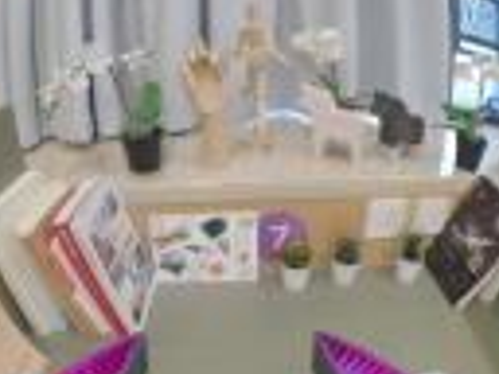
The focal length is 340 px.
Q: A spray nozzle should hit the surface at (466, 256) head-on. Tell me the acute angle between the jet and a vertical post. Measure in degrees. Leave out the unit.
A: 63
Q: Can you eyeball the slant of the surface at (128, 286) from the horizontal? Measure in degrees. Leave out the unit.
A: 77
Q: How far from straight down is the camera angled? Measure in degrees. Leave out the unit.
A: 64
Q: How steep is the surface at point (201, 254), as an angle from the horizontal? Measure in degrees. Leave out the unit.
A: 80
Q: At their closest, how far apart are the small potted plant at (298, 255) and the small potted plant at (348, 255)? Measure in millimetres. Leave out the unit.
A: 46
